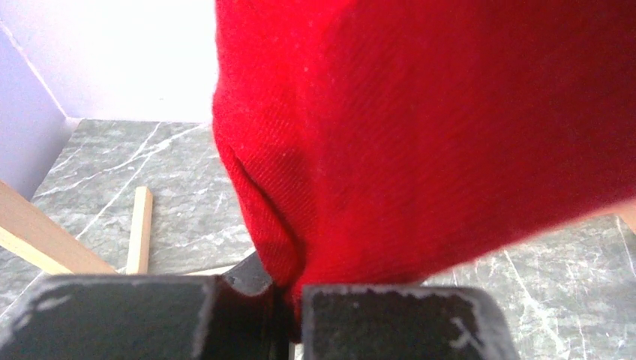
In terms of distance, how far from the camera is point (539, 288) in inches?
14.02

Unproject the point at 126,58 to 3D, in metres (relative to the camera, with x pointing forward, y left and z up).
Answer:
(0.412, 0.245, 0.158)

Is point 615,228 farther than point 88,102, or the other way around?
point 88,102

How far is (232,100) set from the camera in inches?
3.47

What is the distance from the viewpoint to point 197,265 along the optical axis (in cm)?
35.4

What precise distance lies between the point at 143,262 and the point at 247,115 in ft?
1.055

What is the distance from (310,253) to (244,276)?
0.018 meters

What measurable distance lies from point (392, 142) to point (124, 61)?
46.1 cm

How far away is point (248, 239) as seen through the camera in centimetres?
37.4

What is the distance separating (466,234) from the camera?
0.209ft

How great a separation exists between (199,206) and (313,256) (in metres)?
0.344

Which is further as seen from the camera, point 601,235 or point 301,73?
point 601,235

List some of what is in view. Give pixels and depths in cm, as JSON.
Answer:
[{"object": "red sock", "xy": [420, 127], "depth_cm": 6.4}]

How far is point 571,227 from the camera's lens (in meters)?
0.404

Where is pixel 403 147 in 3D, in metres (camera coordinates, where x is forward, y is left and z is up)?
(0.067, -0.018, 0.007)

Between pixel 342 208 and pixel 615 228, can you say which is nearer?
pixel 342 208

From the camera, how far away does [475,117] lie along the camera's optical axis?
0.059m

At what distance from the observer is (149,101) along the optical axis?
0.462m
